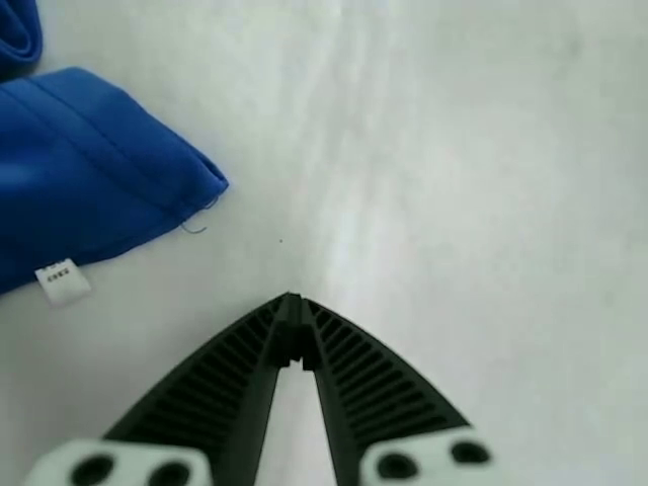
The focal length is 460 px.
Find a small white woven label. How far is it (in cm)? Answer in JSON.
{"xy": [59, 281], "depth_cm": 14.0}
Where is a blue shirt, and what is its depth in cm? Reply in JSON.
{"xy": [81, 182], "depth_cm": 10.9}
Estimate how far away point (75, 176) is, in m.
0.11
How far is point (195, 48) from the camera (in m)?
0.13
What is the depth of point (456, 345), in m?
0.13
